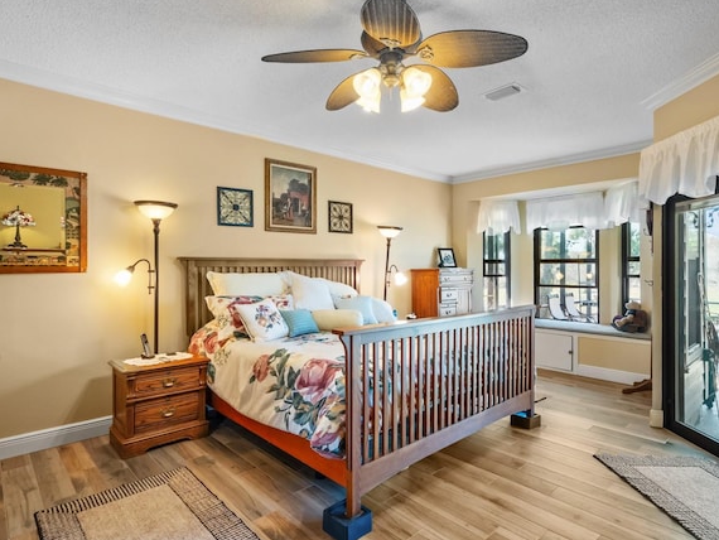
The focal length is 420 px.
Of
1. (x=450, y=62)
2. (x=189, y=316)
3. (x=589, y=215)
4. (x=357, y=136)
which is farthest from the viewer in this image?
(x=589, y=215)

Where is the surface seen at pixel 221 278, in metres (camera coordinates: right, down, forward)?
(-1.14, 0.07, 3.51)

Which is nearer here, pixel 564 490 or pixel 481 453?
pixel 564 490

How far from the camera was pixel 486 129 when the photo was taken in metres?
3.91

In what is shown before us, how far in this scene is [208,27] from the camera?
227 centimetres

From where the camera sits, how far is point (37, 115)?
112 inches

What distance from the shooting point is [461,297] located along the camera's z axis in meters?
5.59

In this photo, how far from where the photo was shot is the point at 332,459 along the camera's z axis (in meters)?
2.12

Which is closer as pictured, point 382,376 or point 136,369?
point 382,376

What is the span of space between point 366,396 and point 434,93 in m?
1.63

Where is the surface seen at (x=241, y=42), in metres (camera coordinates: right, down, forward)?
(-0.68, -1.31, 2.42)

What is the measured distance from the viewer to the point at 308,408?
7.43ft

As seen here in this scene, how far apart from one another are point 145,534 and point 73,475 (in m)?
0.91

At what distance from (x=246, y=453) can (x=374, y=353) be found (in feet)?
4.54

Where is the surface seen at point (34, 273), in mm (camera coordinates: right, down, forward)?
(-2182, 21, 2848)

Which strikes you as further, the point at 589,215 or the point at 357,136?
the point at 589,215

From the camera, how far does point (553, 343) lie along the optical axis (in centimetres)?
510

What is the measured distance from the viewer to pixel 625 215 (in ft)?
15.9

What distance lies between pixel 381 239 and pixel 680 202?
295 cm

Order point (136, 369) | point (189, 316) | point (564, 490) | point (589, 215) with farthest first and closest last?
point (589, 215), point (189, 316), point (136, 369), point (564, 490)

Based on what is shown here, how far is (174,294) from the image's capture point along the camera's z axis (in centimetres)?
348

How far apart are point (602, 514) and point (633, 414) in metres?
1.79

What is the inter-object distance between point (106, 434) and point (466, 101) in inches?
146
